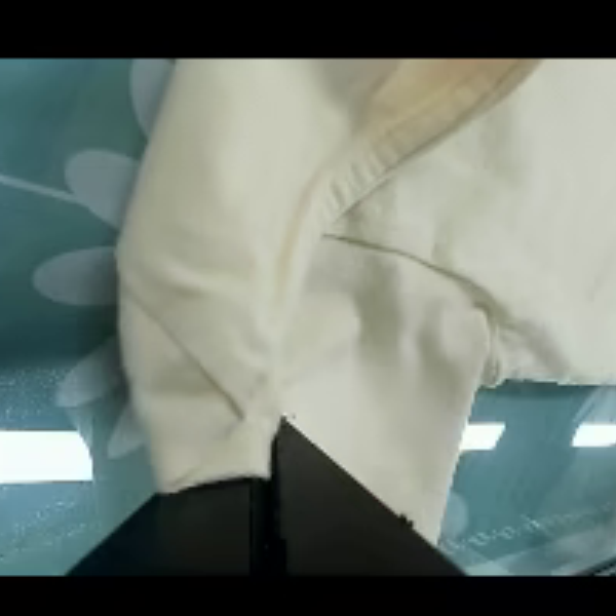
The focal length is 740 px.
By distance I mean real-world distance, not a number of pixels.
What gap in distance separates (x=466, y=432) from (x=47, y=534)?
7.66 inches

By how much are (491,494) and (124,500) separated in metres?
0.232

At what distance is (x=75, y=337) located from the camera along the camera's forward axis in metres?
0.155

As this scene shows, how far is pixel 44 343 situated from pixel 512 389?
23.2cm

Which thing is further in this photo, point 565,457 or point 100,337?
point 565,457

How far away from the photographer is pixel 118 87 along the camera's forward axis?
140mm

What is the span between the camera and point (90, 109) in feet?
0.451

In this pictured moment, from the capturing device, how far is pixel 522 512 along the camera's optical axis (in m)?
0.409

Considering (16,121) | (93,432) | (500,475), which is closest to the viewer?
(16,121)

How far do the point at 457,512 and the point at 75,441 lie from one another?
0.228m

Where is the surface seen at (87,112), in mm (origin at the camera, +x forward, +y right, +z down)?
(137, -41, -37)

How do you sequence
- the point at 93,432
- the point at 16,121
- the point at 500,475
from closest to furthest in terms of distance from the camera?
the point at 16,121 → the point at 93,432 → the point at 500,475

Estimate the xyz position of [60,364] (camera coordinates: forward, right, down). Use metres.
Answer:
(0.155, -0.053, 0.012)

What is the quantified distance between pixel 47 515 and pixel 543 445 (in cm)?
28.5

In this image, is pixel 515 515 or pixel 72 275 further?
pixel 515 515

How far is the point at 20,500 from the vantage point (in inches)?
6.36

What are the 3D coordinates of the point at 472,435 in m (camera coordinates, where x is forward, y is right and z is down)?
(0.321, 0.071, 0.055)

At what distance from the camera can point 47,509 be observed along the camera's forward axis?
16.8cm

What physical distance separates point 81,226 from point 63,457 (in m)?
0.055

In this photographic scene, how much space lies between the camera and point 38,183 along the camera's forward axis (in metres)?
0.136

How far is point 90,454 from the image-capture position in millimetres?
170

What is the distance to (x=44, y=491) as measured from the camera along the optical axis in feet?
0.542
